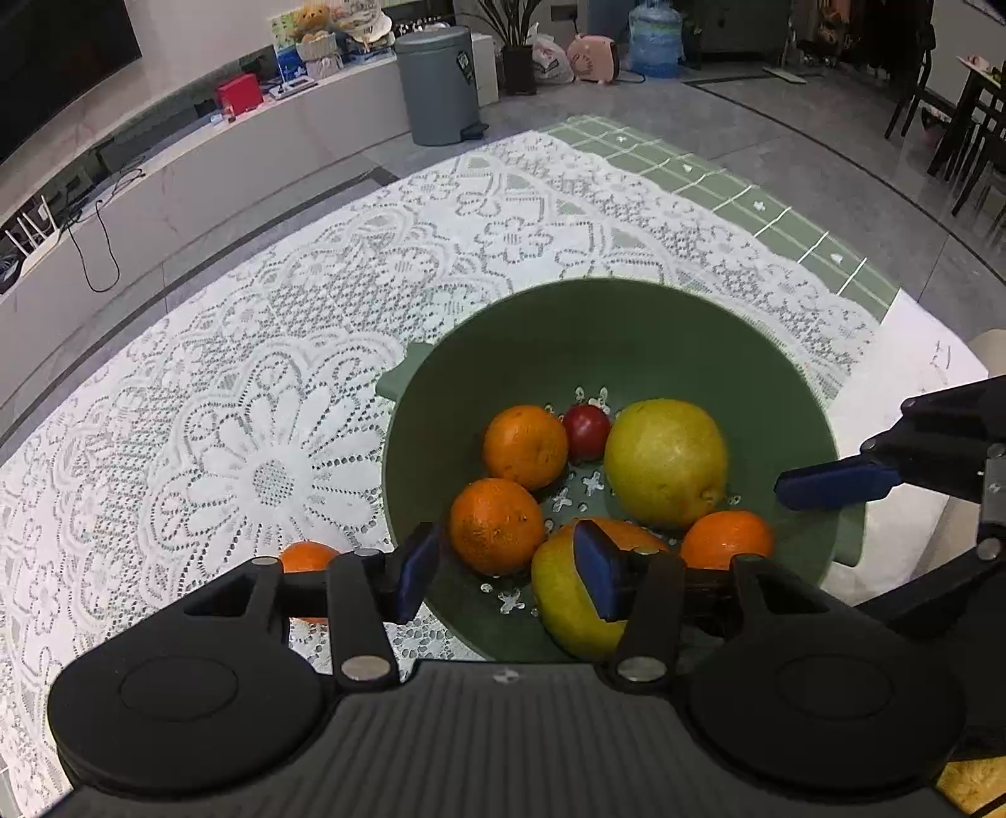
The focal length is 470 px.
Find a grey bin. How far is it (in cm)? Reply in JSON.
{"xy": [434, 61], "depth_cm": 112.4}
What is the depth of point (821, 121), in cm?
158.6
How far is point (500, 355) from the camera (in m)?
0.24
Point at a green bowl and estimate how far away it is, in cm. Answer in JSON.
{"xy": [616, 341], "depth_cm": 25.6}
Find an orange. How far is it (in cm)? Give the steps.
Pixel: (525, 447)
Opposite edges: (487, 431), (567, 460)
Span in pixels = √((567 - 487)² + (460 - 431)²) = 85 px
True span ≈ 4.5 cm
Distance from the camera = focal length × true span / span in pixels = 470 × 4.5 / 85 = 24.9 cm
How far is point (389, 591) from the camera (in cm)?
9.8
